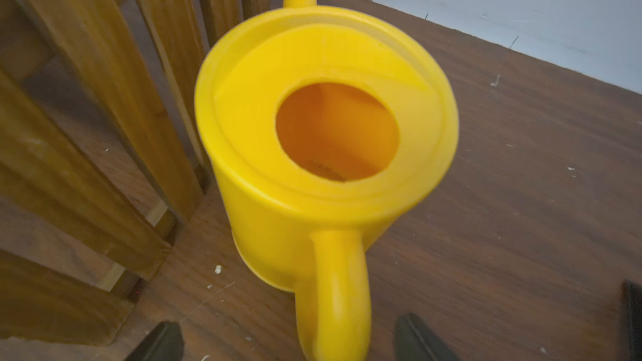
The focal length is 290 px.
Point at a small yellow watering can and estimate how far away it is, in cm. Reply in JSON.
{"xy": [323, 191], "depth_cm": 8.8}
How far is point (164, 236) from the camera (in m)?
0.187
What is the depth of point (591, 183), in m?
0.226
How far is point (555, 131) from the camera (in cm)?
25.1
